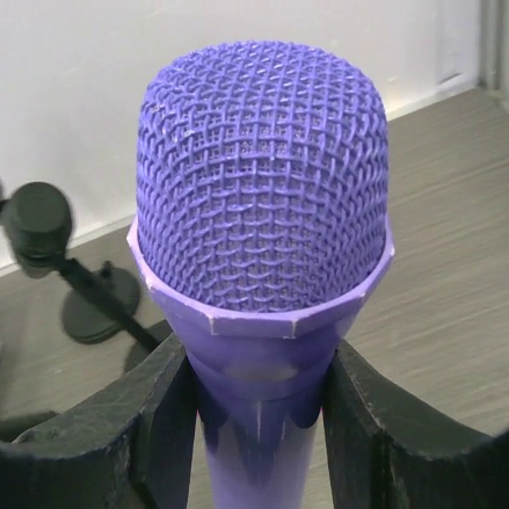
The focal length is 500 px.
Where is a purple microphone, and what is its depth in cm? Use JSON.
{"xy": [261, 242], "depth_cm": 8.1}
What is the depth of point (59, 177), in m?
0.693
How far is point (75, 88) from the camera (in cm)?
60.8
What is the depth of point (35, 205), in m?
0.308
